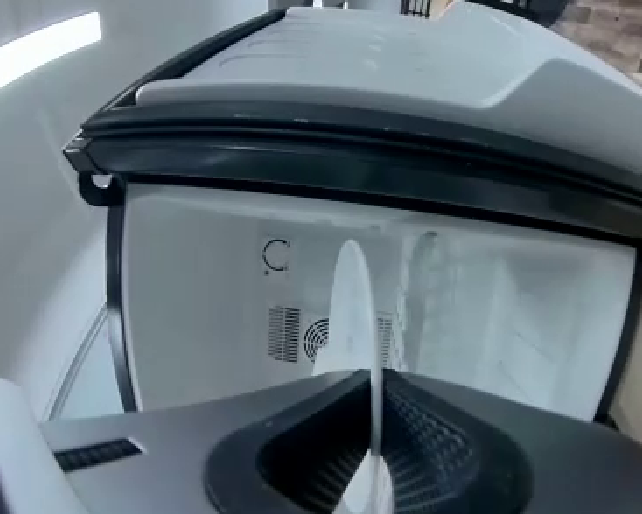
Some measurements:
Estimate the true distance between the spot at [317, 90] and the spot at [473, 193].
about 0.099 meters
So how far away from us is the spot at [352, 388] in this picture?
about 0.089 meters
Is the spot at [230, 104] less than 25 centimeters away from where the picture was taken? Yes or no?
yes
